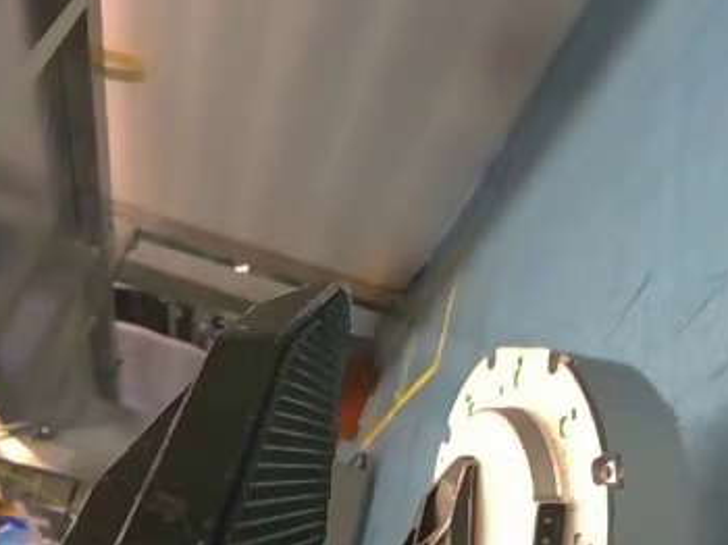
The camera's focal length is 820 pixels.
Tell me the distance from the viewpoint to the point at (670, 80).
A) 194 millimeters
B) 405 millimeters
B
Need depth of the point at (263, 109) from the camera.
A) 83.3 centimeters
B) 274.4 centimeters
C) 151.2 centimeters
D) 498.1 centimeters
A
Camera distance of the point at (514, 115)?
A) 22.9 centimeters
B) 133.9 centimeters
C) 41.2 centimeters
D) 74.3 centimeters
D
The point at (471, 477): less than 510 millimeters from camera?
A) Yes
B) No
A
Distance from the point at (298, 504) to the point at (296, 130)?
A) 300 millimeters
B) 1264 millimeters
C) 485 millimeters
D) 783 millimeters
D
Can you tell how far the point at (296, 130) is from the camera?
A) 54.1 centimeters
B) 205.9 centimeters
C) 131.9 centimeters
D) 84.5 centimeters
D
